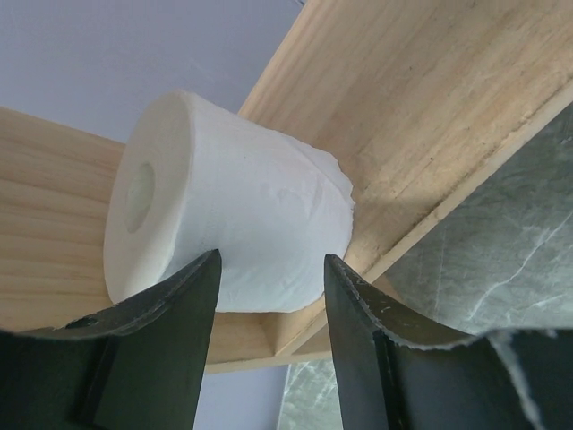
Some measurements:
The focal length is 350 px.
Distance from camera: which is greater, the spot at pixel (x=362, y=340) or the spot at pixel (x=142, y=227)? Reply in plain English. The spot at pixel (x=142, y=227) is farther.
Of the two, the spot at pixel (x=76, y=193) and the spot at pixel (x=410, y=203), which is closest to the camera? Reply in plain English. It looks like the spot at pixel (x=410, y=203) is nearer.
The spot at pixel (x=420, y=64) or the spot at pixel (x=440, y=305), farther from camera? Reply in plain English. The spot at pixel (x=440, y=305) lies farther out.
